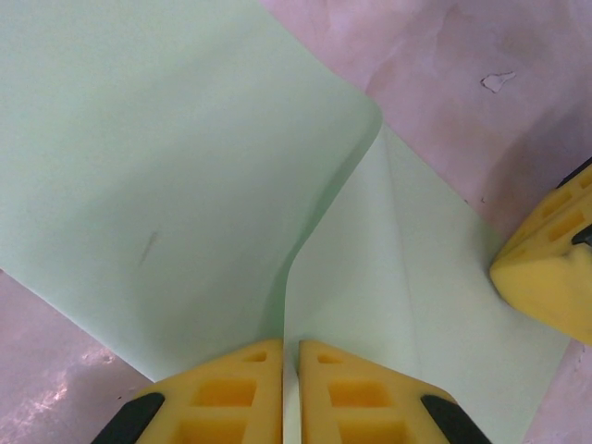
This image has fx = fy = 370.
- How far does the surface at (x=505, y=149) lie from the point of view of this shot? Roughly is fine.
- I'd estimate 0.13 m.
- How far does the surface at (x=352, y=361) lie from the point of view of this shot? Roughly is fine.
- I'd estimate 0.08 m.
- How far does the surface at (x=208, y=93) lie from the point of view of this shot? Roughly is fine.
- I'd estimate 0.10 m.
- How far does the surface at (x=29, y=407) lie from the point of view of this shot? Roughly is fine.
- I'd estimate 0.08 m.
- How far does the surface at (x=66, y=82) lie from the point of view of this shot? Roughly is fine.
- I'd estimate 0.09 m.
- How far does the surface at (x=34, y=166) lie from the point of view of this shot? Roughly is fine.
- I'd estimate 0.09 m.
